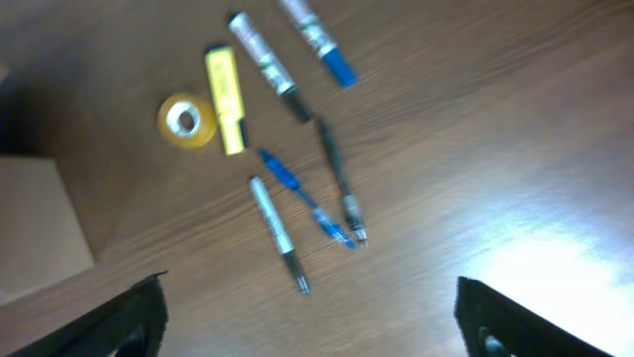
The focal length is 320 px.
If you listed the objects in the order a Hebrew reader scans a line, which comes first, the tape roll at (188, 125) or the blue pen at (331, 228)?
The blue pen.
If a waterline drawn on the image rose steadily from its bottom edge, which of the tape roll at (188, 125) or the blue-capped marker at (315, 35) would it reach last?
The blue-capped marker.
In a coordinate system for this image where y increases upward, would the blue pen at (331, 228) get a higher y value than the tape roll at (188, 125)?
No.
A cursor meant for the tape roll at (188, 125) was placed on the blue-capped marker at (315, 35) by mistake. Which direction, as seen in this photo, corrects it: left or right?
Left.
